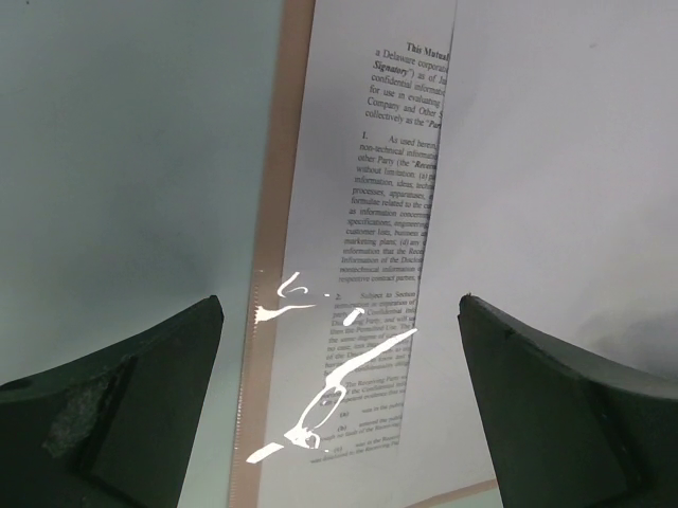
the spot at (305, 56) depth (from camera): 13.3 cm
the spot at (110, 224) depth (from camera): 12.7 cm
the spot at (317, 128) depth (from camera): 14.3 cm
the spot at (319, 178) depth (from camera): 15.0 cm
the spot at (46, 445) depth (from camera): 6.3 cm
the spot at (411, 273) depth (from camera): 18.3 cm
